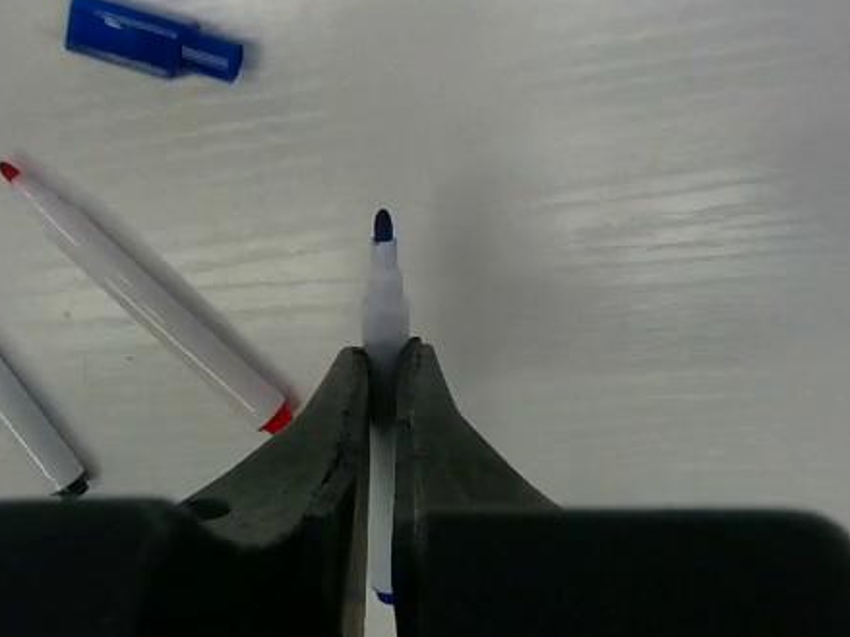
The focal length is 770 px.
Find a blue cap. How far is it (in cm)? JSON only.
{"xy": [167, 47], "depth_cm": 15.2}
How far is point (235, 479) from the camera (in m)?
0.085
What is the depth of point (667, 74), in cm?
15.6
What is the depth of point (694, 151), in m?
0.161
